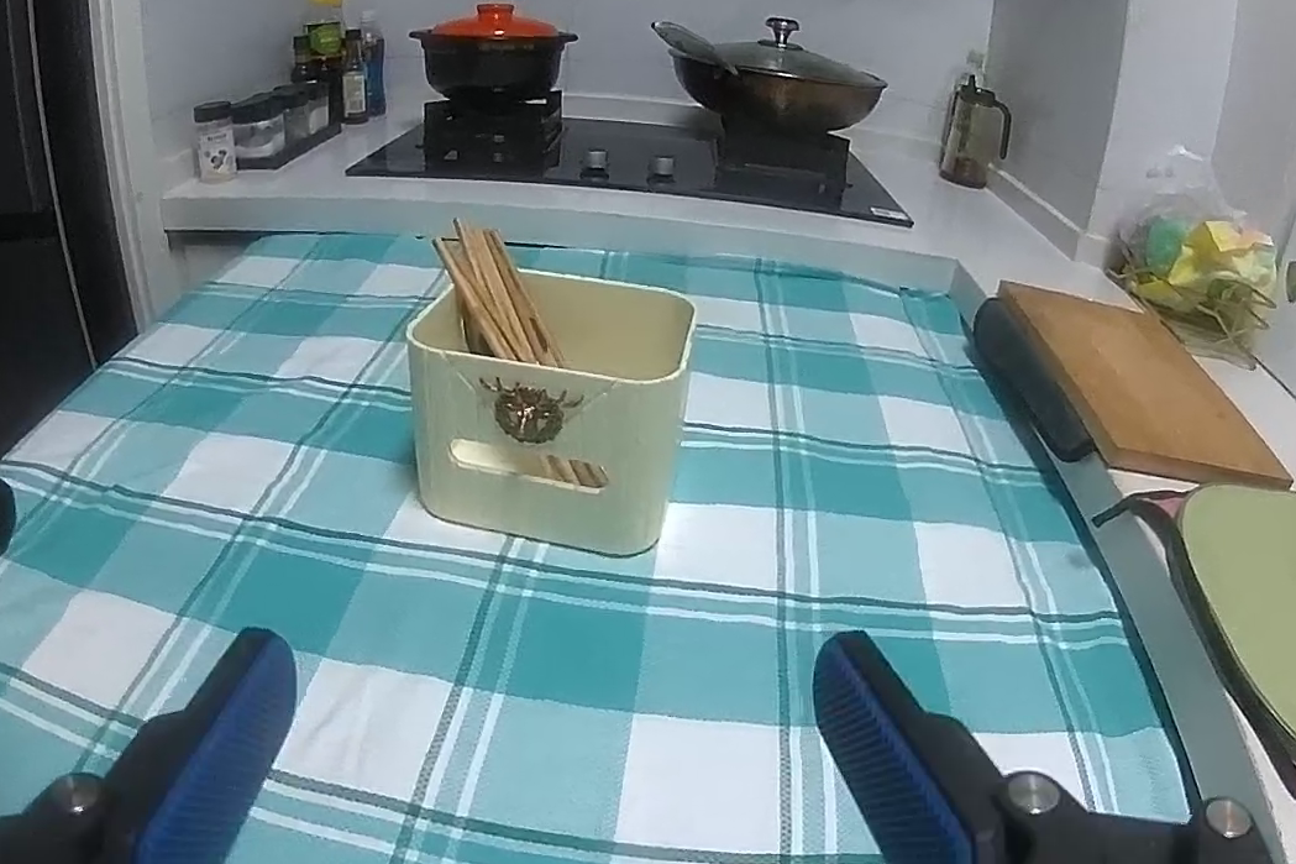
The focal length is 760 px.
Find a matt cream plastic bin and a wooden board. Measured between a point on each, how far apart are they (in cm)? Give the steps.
Matt cream plastic bin: pixel (491, 419), depth: about 42.8 cm
Wooden board: pixel (1157, 413), depth: about 46.7 cm
Difference in the image plane: about 52.0 cm
Depth difference = 46.7 - 42.8 = 3.9 cm
Distance = sqrt(difference in the image plane^2 + depth difference^2) = sqrt(52.0^2 + 3.9^2) = 52.1 cm
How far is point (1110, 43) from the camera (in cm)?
69.6
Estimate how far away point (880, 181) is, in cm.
105.5
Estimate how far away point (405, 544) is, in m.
0.46
